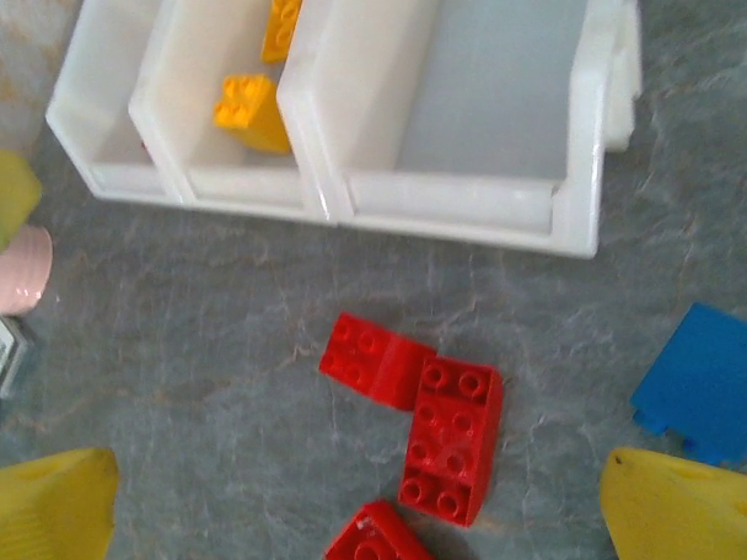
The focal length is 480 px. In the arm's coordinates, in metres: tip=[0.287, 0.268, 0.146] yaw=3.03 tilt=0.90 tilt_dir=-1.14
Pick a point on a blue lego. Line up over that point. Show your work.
Blue lego: pixel (698, 381)
Where the gripper would land: (533, 448)
Gap right in the image ≈ 0.060 m
Gap up in the image ≈ 0.021 m
Image right, in the arm's axes = (cos(yaw), sin(yaw)) = (cos(3.03), sin(3.03)) = (-0.994, 0.111)
Image up, in the arm's axes = (-sin(yaw), cos(yaw)) = (-0.111, -0.994)
Move = gap right × image right + gap up × image up = 0.060 × (-0.994, 0.111) + 0.021 × (-0.111, -0.994) = (-0.062, -0.014) m
Goal = tip + move = (0.287, 0.268) + (-0.062, -0.014) = (0.225, 0.254) m
Distance to move = √((-0.062)² + (-0.014)²) = 0.064 m
Lined up already (within 0.02 m)? 0.064 ≥ 0.02, so no
